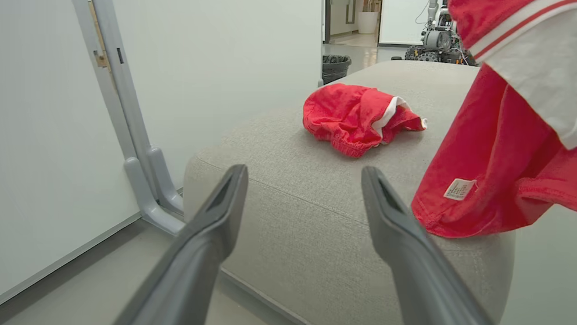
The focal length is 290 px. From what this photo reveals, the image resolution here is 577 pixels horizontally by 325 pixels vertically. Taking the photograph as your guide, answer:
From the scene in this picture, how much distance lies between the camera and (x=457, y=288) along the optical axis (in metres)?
0.061

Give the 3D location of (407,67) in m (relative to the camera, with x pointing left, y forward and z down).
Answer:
(-0.431, 1.015, -0.344)

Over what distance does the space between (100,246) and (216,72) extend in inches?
23.77

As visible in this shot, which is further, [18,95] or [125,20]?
[125,20]

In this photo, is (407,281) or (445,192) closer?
(407,281)

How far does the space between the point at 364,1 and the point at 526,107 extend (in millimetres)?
4899

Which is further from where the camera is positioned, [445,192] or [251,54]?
[251,54]

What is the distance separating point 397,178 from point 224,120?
0.720 metres

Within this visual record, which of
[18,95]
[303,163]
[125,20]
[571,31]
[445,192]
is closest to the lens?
[571,31]

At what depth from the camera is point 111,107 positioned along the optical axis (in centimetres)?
67.8

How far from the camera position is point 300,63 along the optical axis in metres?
1.291

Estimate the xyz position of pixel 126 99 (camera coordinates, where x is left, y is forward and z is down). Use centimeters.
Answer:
(39.4, 70.2, -15.5)

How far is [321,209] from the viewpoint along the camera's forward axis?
38.7 cm

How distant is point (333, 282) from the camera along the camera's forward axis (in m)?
0.380

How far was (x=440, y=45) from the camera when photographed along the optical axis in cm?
230.3

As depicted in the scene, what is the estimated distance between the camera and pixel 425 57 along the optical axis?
91.99 inches

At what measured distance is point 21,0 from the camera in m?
0.494

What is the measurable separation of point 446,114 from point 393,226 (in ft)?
1.901

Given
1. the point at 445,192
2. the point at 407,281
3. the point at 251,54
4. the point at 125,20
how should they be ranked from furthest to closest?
1. the point at 251,54
2. the point at 125,20
3. the point at 445,192
4. the point at 407,281

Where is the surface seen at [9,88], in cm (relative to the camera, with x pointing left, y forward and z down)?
(51.1, 51.3, -13.5)

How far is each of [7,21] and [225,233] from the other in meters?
0.679

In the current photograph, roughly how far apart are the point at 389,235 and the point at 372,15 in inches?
199.75

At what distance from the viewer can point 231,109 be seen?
3.294 ft
